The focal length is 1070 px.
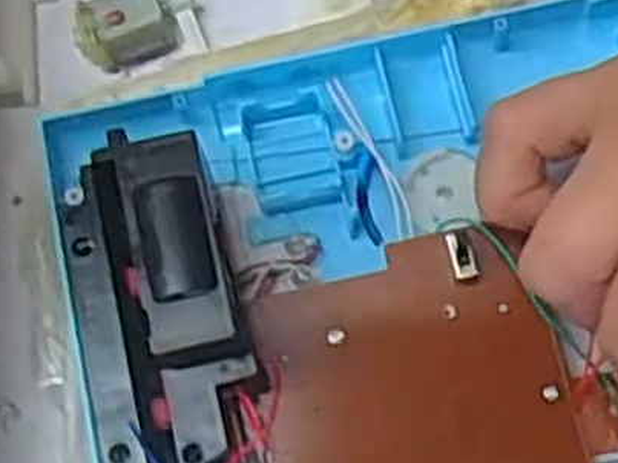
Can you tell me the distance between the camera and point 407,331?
25.9 cm

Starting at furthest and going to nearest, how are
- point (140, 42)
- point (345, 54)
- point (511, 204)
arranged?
point (140, 42)
point (345, 54)
point (511, 204)

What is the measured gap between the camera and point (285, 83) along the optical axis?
28.4cm

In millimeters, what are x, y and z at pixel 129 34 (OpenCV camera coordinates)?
(-53, -58, 324)

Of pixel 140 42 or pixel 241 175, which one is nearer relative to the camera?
pixel 241 175

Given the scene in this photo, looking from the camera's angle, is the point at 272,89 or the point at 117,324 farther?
the point at 272,89

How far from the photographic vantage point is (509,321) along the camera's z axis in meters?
0.257

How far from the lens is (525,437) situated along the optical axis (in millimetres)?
250

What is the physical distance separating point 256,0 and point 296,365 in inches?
5.23

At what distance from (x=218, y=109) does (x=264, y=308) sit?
0.186ft

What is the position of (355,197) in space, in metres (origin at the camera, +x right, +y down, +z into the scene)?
(0.012, -0.009, 0.279)

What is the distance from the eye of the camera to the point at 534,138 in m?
0.241

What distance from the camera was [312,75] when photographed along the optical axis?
284mm

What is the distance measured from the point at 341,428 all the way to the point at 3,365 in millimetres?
108

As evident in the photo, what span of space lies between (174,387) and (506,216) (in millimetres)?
86

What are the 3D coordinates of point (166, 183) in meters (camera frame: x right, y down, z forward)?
(-0.032, -0.011, 0.241)

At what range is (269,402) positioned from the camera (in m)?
0.255

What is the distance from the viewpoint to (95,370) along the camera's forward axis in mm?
250

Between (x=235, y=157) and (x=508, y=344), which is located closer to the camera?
(x=508, y=344)

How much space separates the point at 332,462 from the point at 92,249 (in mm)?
75

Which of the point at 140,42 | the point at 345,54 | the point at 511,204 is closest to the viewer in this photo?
the point at 511,204

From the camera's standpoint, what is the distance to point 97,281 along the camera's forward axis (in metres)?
0.254

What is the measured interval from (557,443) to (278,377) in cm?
6.8
